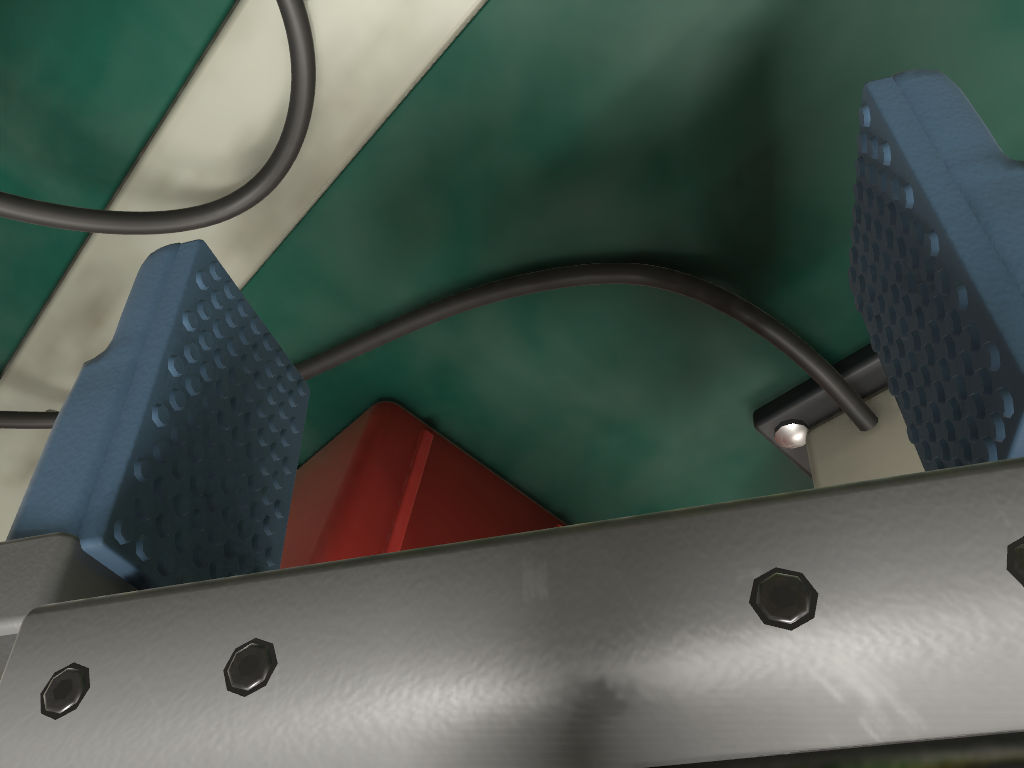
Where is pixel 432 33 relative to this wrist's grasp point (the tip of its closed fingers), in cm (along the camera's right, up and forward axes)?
(-2.2, 6.0, 5.6)

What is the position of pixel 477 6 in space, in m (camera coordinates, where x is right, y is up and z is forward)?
(-0.008, 0.083, 0.181)

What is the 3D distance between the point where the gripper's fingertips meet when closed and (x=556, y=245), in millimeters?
89

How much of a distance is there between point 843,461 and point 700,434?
48 mm

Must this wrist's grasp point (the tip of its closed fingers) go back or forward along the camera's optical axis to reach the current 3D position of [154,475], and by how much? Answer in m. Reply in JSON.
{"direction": "back", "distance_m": 0.027}

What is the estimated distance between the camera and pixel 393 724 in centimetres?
6.2

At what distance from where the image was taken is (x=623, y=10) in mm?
177

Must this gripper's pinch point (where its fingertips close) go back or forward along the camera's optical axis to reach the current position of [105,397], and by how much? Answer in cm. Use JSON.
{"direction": "back", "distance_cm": 2.5}

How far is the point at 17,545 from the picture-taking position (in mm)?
91

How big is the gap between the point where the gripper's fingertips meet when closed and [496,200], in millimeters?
86

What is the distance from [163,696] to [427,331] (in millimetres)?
178

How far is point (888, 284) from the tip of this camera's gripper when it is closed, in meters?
0.051

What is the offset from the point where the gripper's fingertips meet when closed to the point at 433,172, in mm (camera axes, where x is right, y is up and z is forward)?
(-24, 34, 78)

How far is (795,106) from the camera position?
0.185m

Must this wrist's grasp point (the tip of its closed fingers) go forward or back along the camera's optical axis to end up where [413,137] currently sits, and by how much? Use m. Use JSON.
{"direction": "forward", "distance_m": 0.073}

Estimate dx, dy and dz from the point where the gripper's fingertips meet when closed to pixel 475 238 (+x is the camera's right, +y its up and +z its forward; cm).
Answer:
(-1.4, 1.9, 8.9)

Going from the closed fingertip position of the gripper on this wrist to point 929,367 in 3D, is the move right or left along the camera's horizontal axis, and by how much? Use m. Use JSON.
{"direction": "right", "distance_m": 0.047}

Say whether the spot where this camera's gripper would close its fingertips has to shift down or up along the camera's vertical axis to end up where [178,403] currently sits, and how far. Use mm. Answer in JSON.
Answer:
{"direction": "down", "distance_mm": 22}

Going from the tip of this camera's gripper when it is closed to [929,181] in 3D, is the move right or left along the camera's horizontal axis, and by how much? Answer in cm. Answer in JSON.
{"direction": "right", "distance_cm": 4.3}

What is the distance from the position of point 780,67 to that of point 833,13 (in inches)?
0.56
